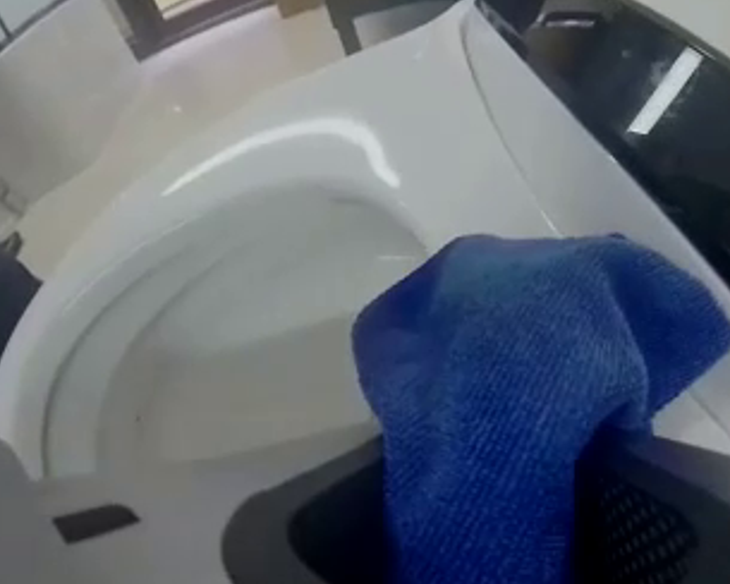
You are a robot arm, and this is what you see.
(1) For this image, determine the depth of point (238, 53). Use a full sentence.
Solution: The camera is separated from point (238, 53) by 1575 millimeters.
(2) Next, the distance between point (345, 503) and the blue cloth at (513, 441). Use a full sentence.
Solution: The blue cloth at (513, 441) lies at a distance from point (345, 503) of about 38 millimeters.
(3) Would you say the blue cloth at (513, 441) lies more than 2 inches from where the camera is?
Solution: yes
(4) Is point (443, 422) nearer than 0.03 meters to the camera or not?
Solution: no
